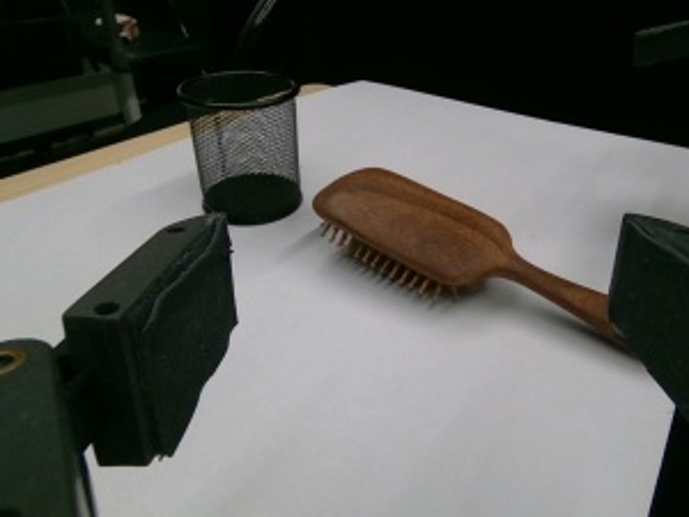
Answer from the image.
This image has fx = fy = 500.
1. If this picture were projected onto a screen, which side would the cup be on for the audience in front: left or right?
left
2. In an unaltered print of this photo, which half, left or right, should you tell a friend to check for the cup?
left
